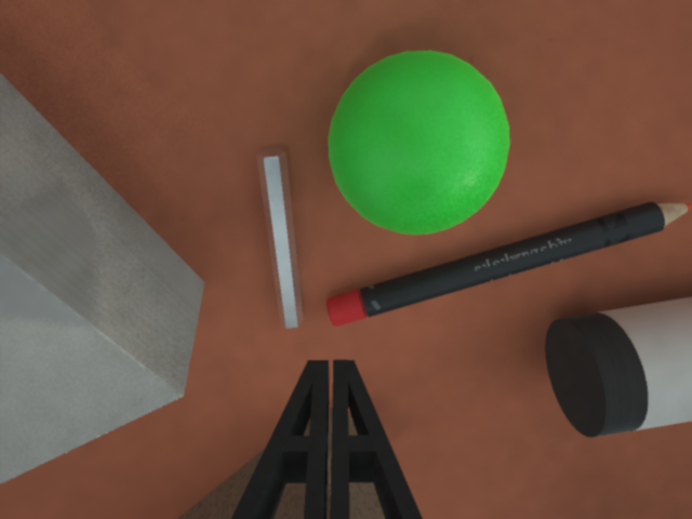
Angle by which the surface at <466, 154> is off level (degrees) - 23 degrees
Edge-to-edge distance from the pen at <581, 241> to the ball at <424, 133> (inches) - 1.4 inches
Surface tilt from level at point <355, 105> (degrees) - 75 degrees
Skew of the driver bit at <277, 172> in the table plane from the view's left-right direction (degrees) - 89 degrees
